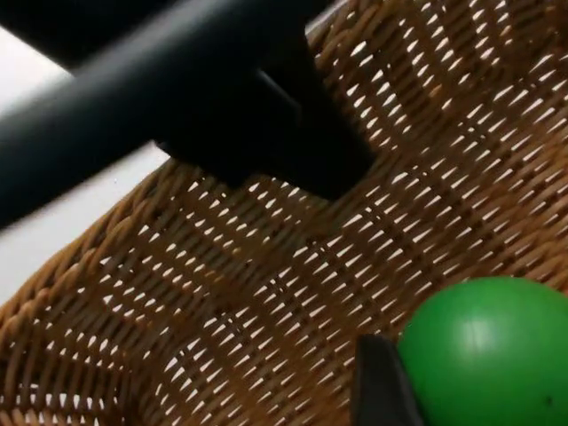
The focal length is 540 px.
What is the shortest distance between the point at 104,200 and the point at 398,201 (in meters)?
0.23

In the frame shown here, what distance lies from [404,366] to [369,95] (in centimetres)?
9.6

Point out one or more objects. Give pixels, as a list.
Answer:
- green ball [487, 351]

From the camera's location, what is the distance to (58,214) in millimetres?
375

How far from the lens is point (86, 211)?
369 mm

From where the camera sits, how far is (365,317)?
0.680 feet

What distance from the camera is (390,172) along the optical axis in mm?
205

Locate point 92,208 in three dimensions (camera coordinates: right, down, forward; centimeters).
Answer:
(-12.9, -1.4, 36.8)

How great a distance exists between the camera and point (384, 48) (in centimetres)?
16.1

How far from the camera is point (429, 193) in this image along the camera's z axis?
0.21 m

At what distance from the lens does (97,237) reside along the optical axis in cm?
16.8

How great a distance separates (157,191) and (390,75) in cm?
8.1

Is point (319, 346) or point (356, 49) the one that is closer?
point (356, 49)

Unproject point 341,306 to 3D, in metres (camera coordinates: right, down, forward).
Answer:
(0.023, 0.031, 0.211)

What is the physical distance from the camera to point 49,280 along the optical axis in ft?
0.56

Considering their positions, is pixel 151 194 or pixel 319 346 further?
pixel 319 346

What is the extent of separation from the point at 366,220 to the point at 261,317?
0.189 feet

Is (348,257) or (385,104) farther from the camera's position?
(348,257)
